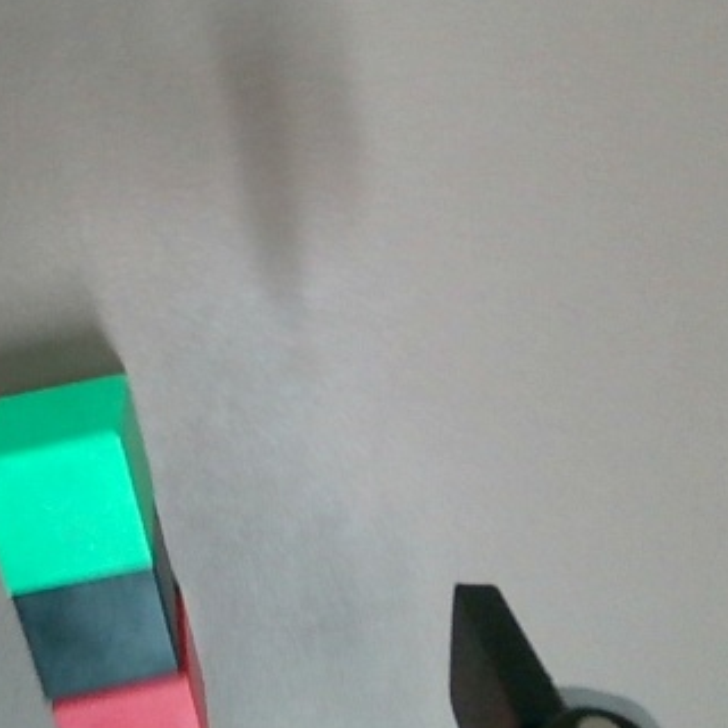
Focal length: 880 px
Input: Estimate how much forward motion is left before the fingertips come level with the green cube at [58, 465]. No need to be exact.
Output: ~2 cm
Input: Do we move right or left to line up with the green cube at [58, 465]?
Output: left
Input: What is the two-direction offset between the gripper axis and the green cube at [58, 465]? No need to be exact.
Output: 3 cm to the left / 3 cm up
